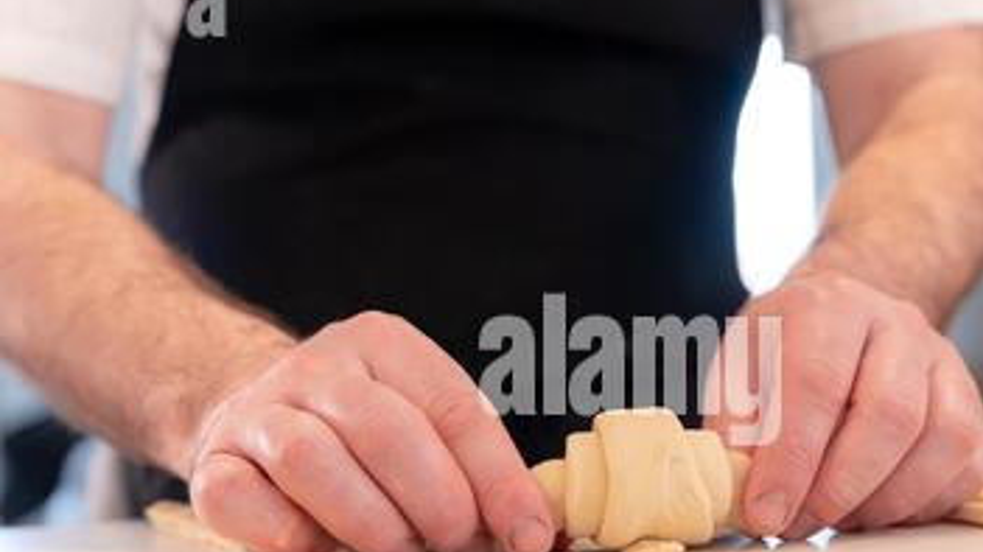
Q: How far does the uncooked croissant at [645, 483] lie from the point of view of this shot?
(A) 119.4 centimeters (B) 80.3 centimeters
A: (B) 80.3 centimeters
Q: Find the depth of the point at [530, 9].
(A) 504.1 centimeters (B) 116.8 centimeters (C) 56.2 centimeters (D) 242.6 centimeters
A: (B) 116.8 centimeters
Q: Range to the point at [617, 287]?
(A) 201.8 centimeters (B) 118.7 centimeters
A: (B) 118.7 centimeters
